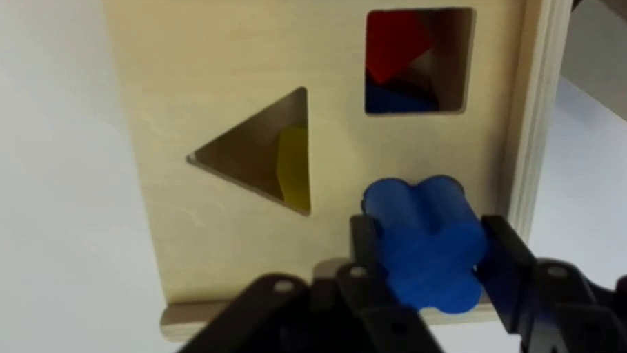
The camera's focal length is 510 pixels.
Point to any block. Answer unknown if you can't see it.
[425, 245]
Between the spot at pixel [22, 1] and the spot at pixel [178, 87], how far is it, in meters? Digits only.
0.164
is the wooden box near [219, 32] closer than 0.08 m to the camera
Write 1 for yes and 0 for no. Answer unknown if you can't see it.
0
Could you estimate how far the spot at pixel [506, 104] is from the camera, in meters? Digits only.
0.170
